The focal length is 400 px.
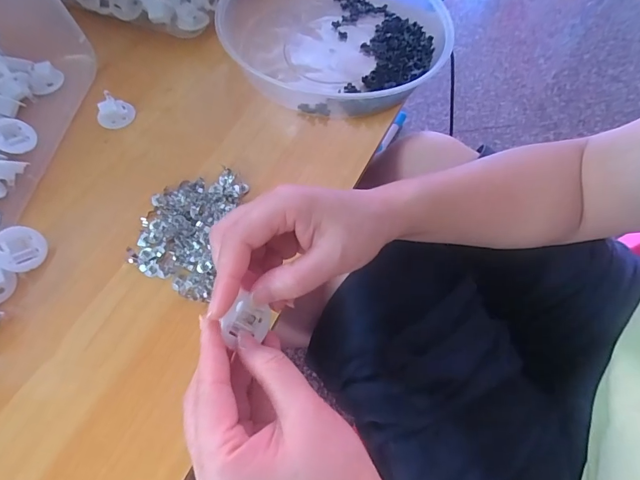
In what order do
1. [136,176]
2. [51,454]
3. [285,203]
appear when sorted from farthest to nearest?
[136,176], [51,454], [285,203]

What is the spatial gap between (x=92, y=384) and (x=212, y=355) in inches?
4.72

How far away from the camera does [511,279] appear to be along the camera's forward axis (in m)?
0.364

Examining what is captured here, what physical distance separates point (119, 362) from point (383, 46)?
0.401 meters

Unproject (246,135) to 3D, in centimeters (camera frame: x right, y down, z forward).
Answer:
(-7.0, -9.9, 37.2)

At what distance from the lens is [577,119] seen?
4.489 ft

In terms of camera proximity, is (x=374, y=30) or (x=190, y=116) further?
(x=374, y=30)

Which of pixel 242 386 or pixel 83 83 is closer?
pixel 242 386

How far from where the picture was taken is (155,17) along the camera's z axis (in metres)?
0.421

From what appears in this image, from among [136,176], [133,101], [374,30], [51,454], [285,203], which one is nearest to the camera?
[285,203]

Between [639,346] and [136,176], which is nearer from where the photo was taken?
[639,346]

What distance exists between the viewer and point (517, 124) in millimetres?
1274

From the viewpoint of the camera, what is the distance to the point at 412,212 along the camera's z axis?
0.260 metres

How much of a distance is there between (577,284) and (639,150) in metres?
0.142

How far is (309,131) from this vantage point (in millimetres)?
385

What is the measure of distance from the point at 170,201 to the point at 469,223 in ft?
0.786

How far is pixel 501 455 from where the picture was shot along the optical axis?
0.975 feet

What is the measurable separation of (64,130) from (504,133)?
1196 millimetres

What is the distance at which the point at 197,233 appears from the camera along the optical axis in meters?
0.313

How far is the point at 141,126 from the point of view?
1.228 feet

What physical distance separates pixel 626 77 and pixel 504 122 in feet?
3.062

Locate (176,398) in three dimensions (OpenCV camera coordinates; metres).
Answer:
(-0.094, 0.103, 0.262)

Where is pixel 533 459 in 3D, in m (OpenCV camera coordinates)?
(0.156, 0.160, 0.300)
